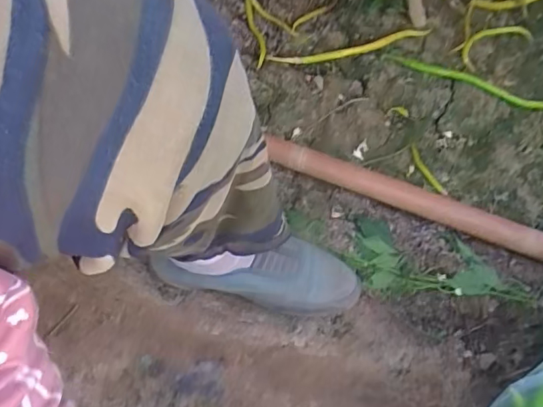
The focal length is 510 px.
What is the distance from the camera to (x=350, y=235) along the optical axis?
0.636 metres

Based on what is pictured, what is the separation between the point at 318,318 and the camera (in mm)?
562

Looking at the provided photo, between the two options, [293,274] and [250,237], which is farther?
[293,274]

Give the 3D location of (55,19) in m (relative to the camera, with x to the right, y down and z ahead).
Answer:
(-0.062, -0.053, 0.148)

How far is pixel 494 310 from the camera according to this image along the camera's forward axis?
597 millimetres

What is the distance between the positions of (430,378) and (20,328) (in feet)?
1.449

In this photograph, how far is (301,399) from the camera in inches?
20.42

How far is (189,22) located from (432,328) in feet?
1.622

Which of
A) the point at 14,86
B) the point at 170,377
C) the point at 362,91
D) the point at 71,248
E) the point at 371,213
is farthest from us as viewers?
the point at 362,91

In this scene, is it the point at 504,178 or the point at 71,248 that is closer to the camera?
the point at 71,248

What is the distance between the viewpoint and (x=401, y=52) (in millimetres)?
727

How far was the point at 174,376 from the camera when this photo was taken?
52.3 centimetres

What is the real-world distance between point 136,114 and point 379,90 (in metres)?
0.607

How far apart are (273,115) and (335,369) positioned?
349 mm

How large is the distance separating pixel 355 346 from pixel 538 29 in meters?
0.545

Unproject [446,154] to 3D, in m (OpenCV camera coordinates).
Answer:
(0.236, -0.066, 0.693)

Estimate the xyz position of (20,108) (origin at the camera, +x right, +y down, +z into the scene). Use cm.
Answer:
(-7.3, -2.8, 15.0)

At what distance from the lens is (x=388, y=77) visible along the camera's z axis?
722 mm

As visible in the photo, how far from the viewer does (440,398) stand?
0.536 m

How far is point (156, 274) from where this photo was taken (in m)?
0.583

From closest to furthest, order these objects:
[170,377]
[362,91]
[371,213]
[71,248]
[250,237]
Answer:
[71,248] < [250,237] < [170,377] < [371,213] < [362,91]

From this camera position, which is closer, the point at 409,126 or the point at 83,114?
the point at 83,114

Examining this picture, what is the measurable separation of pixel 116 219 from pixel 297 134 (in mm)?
532
